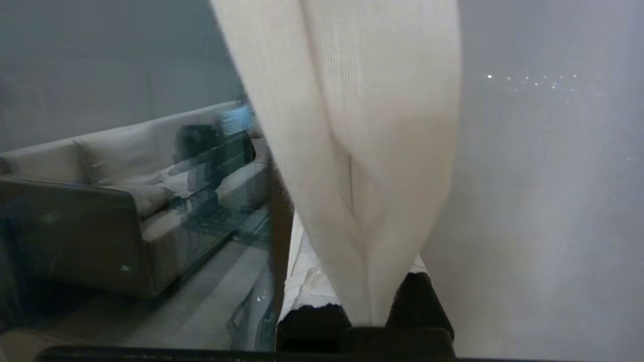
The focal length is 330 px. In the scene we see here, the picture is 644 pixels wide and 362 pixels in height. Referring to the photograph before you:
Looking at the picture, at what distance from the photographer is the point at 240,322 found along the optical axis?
155.5 centimetres

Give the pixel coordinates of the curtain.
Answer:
(352, 125)
